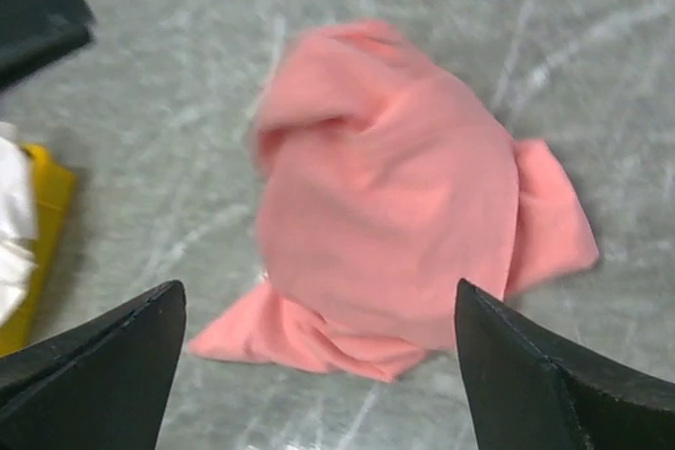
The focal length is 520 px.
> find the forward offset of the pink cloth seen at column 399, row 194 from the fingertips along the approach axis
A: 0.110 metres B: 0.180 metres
B
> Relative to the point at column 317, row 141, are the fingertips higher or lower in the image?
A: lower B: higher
A
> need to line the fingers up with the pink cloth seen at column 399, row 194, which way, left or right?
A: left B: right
B
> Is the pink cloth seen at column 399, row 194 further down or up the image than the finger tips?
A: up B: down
A
